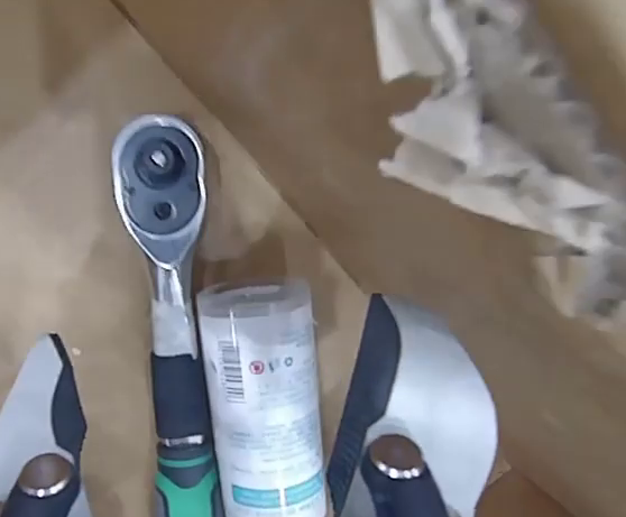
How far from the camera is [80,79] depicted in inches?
7.28

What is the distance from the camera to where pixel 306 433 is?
0.186m

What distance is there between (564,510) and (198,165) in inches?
7.88

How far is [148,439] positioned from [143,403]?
16 mm

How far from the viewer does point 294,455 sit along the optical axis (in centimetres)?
18.4

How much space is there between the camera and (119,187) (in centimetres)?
17.5

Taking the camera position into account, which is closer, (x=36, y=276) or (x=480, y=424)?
(x=480, y=424)

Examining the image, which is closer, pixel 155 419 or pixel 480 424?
pixel 480 424

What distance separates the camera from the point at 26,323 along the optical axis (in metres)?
0.193

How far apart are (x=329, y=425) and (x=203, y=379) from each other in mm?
66

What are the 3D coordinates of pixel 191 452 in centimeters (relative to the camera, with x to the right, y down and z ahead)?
(-4.5, 7.4, 19.3)

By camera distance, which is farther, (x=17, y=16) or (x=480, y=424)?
(x=17, y=16)

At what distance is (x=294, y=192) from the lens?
7.47 inches

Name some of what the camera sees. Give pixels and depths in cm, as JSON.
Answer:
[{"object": "ratchet wrench", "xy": [165, 278], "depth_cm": 18.5}, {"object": "small labelled bottle", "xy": [266, 415], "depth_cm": 17.9}]

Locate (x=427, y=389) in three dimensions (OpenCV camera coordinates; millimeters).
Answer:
(20, 25, 99)

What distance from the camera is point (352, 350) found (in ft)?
0.750

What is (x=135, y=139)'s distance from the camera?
0.568 feet

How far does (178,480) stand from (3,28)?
0.172m
